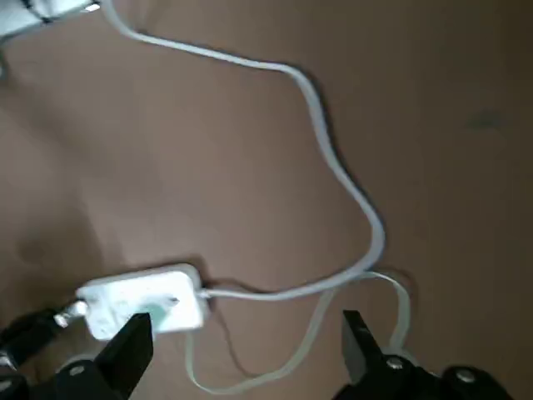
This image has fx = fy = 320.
The power strip at (167,291) appears at a camera distance of 44.6 centimetres.
Relative to the end effector, the power strip at (167,291) falls on the left.
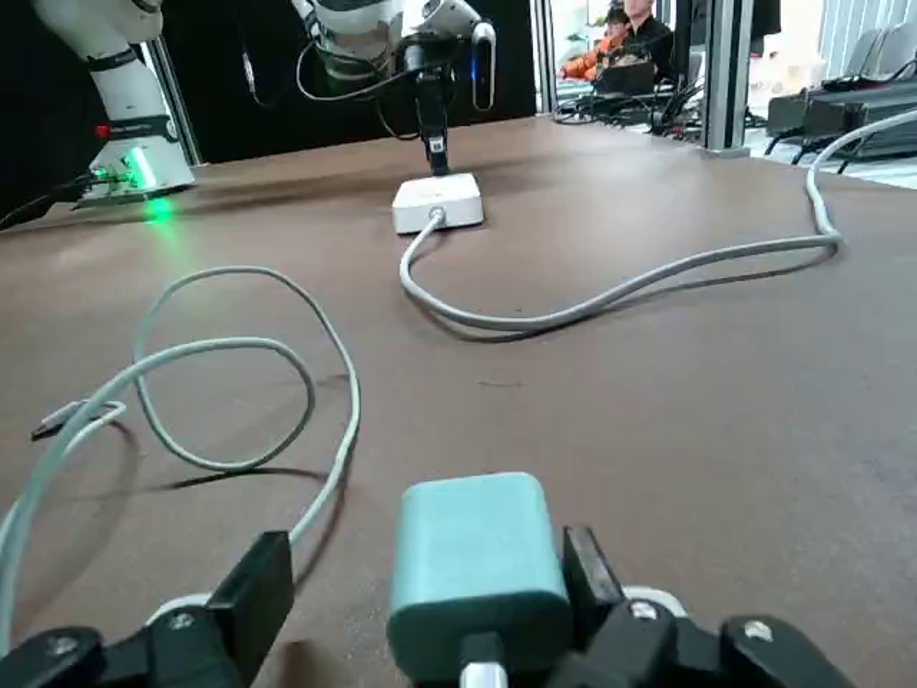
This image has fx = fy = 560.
The teal phone charger at (476,558) appears at a camera distance of 13.0 centimetres.
Relative to the end effector, the teal phone charger at (476,558) falls on the right.
